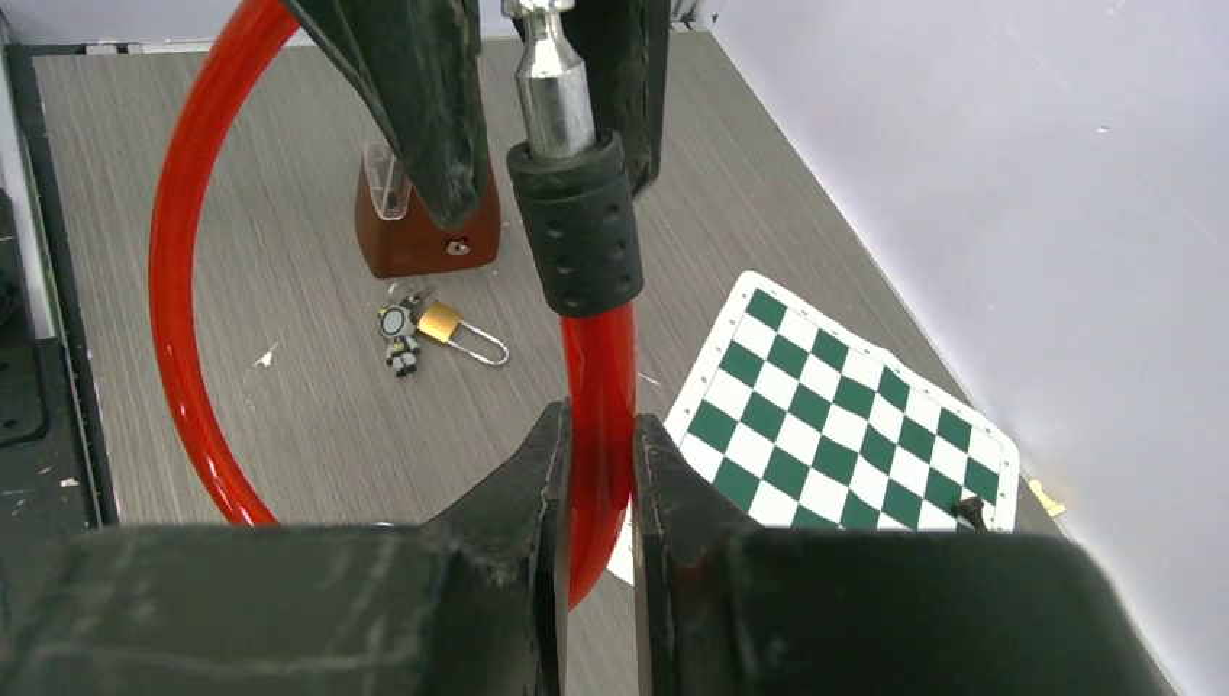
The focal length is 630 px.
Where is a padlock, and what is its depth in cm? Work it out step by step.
Pixel: (441, 319)
Edge pixels: (424, 313), (508, 356)
Apparent size = √((508 - 424)² + (356 - 313)²) = 94 px
Actual size ≈ 7.3 cm
Distance from the camera = focal length × actual size / apparent size = 630 × 7.3 / 94 = 48.9 cm
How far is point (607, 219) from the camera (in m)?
0.097
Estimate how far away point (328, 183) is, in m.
0.534
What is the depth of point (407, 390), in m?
0.468
